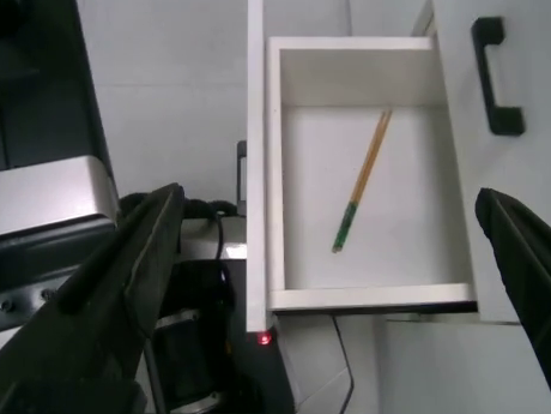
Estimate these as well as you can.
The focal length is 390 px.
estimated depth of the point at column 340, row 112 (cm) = 60
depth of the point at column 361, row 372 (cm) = 85
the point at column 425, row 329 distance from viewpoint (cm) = 49
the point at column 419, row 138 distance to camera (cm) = 60
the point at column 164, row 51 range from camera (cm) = 118
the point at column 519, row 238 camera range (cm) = 9
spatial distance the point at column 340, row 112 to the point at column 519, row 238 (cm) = 53
